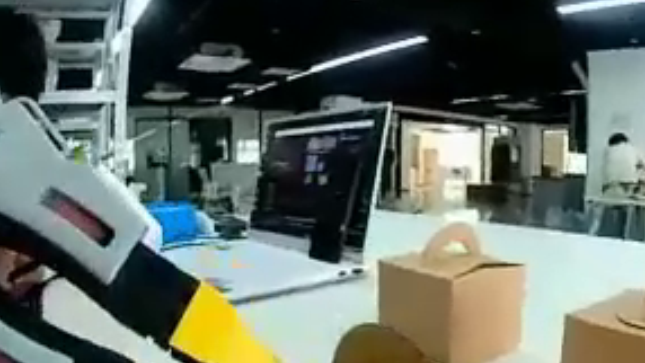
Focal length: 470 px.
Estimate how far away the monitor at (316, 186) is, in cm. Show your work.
Physical span ≈ 23.9 cm
Edge pixels: (305, 249), (330, 111)
Span in the image = √((330 - 305)² + (249 - 111)²) = 140 px
Distance = focal length × physical span / span in the image = 470 × 23.9 / 140 = 80.2 cm
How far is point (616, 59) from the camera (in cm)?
442.9
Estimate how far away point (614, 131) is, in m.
4.488
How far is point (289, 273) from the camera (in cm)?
67.2
